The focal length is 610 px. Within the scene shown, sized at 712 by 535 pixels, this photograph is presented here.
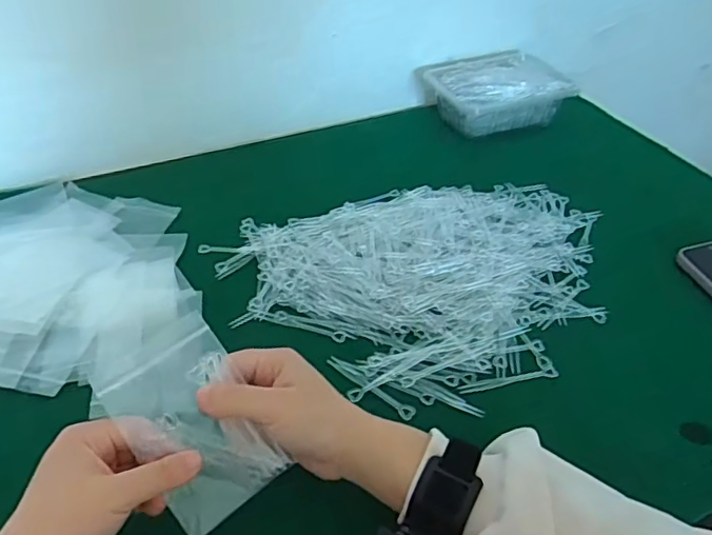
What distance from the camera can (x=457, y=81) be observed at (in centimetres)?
77.7

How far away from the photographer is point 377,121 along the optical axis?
82.1cm

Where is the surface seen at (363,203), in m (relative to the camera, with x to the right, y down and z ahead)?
(0.009, -0.069, 0.664)

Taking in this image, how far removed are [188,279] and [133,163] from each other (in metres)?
0.232

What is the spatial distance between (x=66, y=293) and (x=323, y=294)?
23.0 centimetres

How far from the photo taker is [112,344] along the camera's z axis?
0.500 meters

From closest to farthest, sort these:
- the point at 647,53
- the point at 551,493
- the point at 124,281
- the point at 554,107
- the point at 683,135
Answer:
the point at 551,493 → the point at 124,281 → the point at 554,107 → the point at 647,53 → the point at 683,135

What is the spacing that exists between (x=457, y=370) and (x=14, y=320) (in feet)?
1.252

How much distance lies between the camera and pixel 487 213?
2.112 feet

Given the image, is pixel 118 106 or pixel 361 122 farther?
pixel 361 122

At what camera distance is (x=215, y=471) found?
1.267 feet

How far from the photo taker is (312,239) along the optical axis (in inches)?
24.10

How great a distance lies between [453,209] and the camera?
63.7 centimetres

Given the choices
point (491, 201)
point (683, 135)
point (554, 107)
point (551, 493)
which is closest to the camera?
point (551, 493)

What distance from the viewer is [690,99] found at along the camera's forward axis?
3.647 ft

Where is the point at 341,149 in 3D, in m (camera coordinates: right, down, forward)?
(-0.019, -0.158, 0.813)

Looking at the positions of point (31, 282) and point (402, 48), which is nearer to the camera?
point (31, 282)

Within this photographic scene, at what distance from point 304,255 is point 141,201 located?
0.690 ft

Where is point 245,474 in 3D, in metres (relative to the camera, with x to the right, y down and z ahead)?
(-0.071, 0.134, 0.393)

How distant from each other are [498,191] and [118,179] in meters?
0.435

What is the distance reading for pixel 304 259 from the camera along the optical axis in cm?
59.2

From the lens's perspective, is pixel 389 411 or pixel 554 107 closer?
pixel 389 411

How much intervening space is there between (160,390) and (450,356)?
0.237 m
